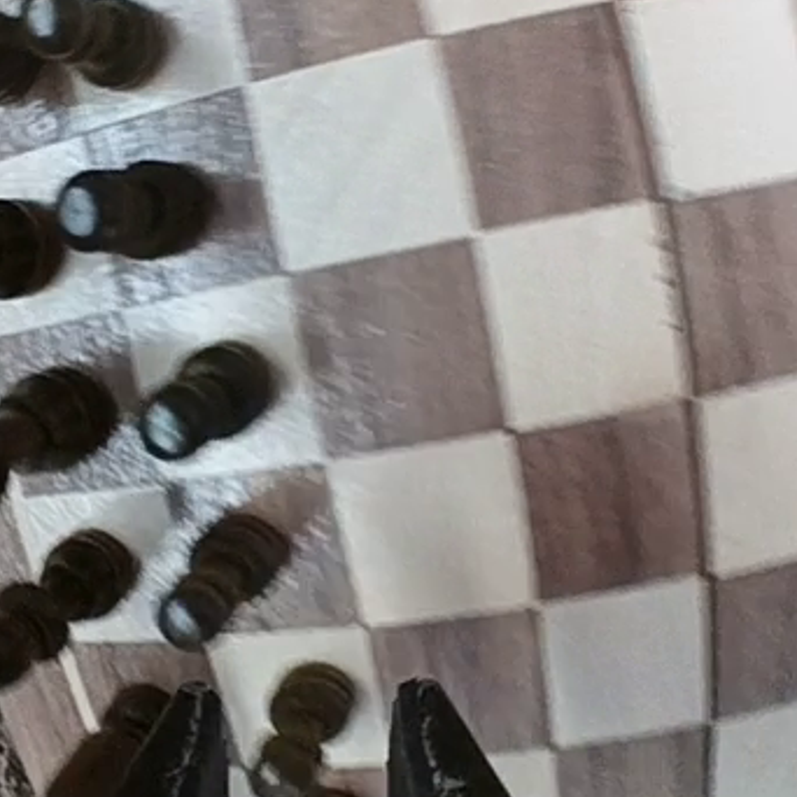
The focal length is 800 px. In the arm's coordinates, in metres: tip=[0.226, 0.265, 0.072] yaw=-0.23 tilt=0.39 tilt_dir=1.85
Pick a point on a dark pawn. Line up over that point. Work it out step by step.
Dark pawn: at (241, 553)
Spot straight below the gripper: (351, 597)
Error right in the picture ≈ -0.016 m
Error up in the picture ≈ 0.011 m
Picture right, in the arm's axes = (cos(yaw), sin(yaw)) = (cos(-0.23), sin(-0.23)) = (0.974, -0.228)
Picture up, in the arm's axes = (-sin(yaw), cos(yaw)) = (0.228, 0.974)
Move = error right × picture right + error up × picture up = -0.016 × (0.974, -0.228) + 0.011 × (0.228, 0.974) = (-0.013, 0.014) m
Goal = tip + move = (0.226, 0.265) + (-0.013, 0.014) = (0.213, 0.279) m
Distance to move = √((-0.013)² + 0.014²) = 0.019 m
Lined up before moving (within 0.02 m)? 0.019 < 0.02, so yes
